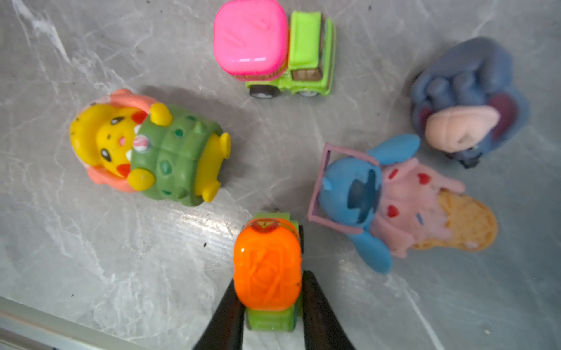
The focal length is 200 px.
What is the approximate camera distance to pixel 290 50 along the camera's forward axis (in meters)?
0.077

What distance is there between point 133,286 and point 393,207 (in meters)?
0.147

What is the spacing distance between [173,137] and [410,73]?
116mm

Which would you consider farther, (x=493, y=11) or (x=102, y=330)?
(x=102, y=330)

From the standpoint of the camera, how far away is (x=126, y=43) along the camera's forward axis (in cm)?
11.2

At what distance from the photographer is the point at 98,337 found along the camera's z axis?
122 millimetres

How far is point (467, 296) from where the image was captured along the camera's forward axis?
0.103m

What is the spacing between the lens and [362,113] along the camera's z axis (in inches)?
4.04

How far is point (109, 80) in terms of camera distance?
114 millimetres

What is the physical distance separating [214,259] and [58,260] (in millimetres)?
99

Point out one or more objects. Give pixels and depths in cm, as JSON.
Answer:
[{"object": "pink-topped green car", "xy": [273, 48], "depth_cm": 7.4}, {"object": "pink-yellow figurine", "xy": [145, 151], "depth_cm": 7.2}, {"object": "grey donkey", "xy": [465, 99], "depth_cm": 7.5}, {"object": "cone", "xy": [379, 200], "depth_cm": 7.3}, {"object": "orange-topped green car", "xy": [266, 266], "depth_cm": 6.9}]

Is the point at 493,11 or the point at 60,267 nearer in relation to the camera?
the point at 493,11

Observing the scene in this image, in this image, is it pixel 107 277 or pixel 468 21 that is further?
pixel 107 277

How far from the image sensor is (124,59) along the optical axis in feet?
0.368

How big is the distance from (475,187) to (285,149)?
0.322 feet

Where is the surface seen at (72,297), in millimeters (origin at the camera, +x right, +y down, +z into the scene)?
(-126, 74, 122)

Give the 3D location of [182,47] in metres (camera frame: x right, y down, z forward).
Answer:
(-0.051, -0.064, 0.109)

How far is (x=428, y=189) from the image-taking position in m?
0.069
